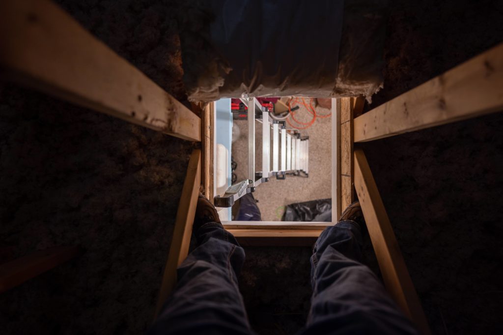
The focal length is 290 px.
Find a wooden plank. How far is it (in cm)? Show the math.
Position in the image: (181, 228)
Edges: (155, 315), (199, 150)
Span in the image = √((199 − 155)² + (315 − 150)²) = 171 px
True span ≈ 61.7 cm
Distance = focal length × true span / span in the image = 290 × 61.7 / 171 = 104.6 cm
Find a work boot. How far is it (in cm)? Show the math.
Position in the image: (205, 213)
Edges: (194, 232), (207, 199)
Span in the image = √((207 − 194)² + (232 − 199)²) = 35 px
True span ≈ 14.5 cm
Distance = focal length × true span / span in the image = 290 × 14.5 / 35 = 120.1 cm
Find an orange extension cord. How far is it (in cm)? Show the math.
Position in the image: (309, 110)
Edges: (288, 109), (328, 117)
Span in the image = √((328 − 288)² + (117 − 109)²) = 41 px
True span ≈ 46.2 cm
Distance = focal length × true span / span in the image = 290 × 46.2 / 41 = 326.8 cm
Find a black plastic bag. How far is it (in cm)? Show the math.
Position in the image: (309, 211)
Edges: (283, 214), (331, 209)
Span in the image = √((331 − 283)² + (214 − 209)²) = 48 px
True span ≈ 45.5 cm
Distance = focal length × true span / span in the image = 290 × 45.5 / 48 = 274.9 cm
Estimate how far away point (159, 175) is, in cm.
118.0
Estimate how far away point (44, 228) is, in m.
1.118
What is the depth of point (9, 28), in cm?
54.4
